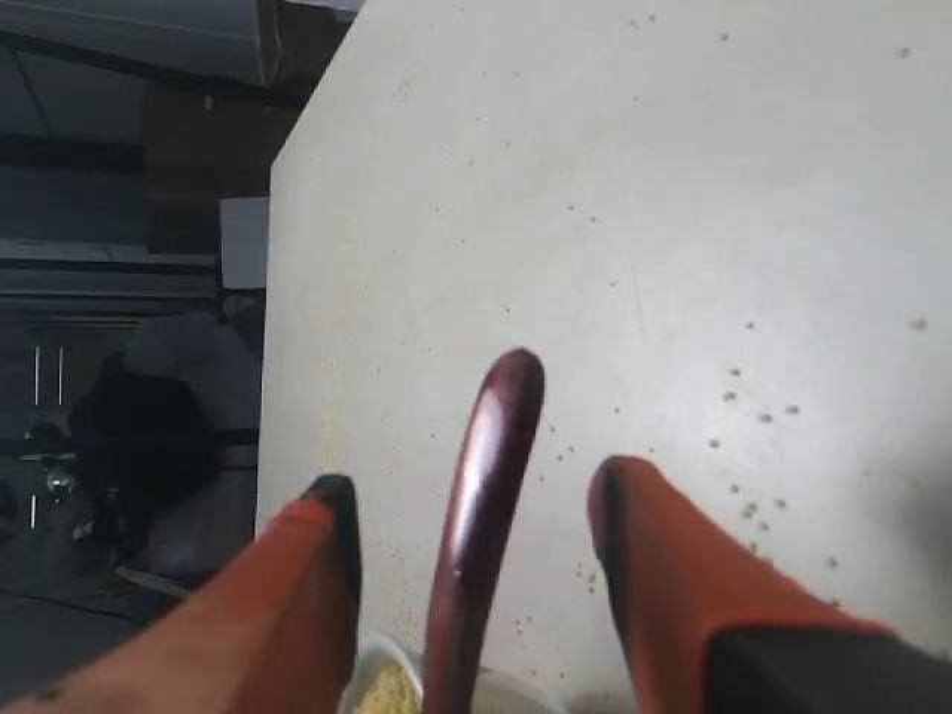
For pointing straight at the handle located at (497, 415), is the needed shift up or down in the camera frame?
up
